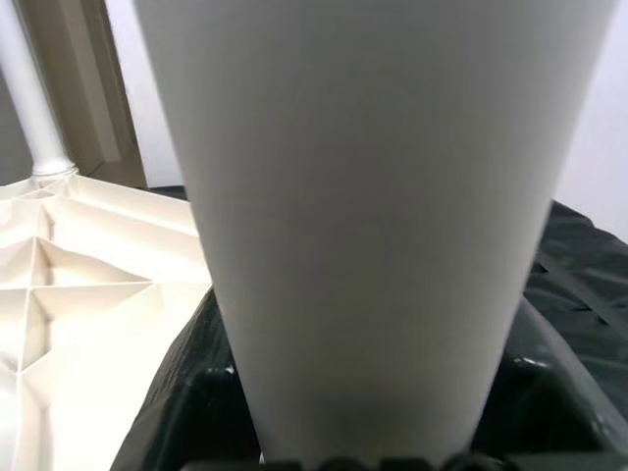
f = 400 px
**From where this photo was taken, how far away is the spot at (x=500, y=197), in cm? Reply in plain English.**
The spot at (x=500, y=197) appears at a camera distance of 4.8 centimeters.

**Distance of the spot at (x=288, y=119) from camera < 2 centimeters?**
No

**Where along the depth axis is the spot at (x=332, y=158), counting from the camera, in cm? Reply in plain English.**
Measured from the camera, the spot at (x=332, y=158) is 4.4 centimeters away.

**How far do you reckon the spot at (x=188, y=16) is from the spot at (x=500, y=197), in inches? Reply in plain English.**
The spot at (x=188, y=16) and the spot at (x=500, y=197) sit about 1.6 inches from each other.

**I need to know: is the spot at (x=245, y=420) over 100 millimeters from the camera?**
No

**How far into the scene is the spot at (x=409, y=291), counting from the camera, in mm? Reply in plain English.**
The depth of the spot at (x=409, y=291) is 52 millimeters.

